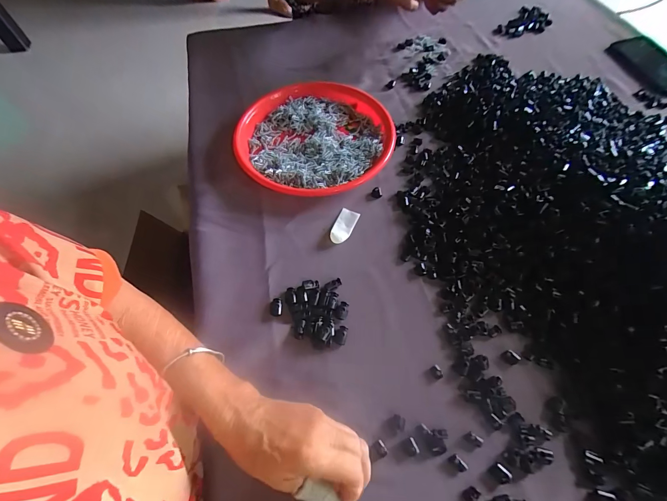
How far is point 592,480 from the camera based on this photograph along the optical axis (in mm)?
284

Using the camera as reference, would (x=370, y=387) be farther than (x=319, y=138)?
No

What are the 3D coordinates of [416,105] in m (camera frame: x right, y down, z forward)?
(0.142, -0.246, 0.538)

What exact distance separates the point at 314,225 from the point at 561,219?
29.6 centimetres

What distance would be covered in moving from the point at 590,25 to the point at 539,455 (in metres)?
0.745

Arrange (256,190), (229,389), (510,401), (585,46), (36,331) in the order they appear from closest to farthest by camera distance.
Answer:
(36,331) < (229,389) < (510,401) < (256,190) < (585,46)

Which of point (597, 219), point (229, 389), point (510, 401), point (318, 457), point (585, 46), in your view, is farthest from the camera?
point (585, 46)

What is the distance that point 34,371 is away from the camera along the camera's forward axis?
0.572 feet

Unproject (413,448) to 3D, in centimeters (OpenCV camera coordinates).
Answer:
(7.6, 18.9, 30.0)

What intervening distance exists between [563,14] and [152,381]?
0.899 meters

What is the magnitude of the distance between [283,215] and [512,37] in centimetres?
59.5

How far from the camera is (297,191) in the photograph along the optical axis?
0.429 metres

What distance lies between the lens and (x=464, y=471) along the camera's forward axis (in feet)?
0.957

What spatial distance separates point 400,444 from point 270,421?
133 millimetres

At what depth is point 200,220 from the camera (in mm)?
433

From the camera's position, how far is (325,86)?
52.9 centimetres

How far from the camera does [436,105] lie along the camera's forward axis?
0.523m

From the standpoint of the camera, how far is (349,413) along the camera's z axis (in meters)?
0.319

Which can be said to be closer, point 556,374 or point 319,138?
point 556,374

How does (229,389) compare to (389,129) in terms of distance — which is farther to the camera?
(389,129)

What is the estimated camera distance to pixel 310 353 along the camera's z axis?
0.348 m

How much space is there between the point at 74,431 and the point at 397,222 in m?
0.374

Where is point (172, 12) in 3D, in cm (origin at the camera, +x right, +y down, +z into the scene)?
(-97.0, -143.1, 189.5)
